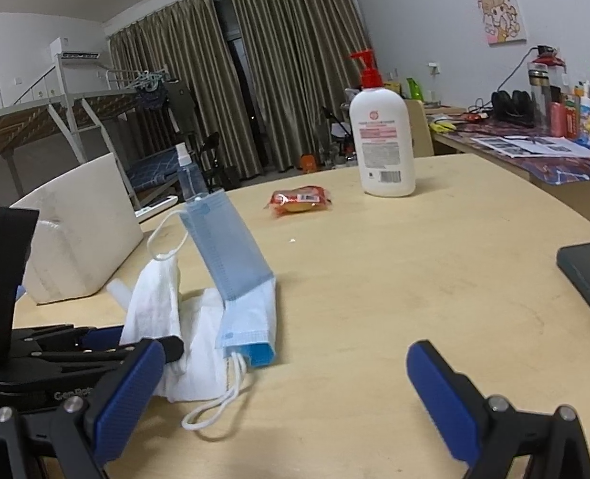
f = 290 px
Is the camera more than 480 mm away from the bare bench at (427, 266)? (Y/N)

N.

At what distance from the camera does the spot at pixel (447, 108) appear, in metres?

1.437 m.

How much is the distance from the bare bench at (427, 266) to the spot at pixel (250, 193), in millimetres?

359 mm.

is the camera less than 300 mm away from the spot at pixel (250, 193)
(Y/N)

N.

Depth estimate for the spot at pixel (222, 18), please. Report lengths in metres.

2.886 m.

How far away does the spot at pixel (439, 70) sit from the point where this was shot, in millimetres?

1533 mm.

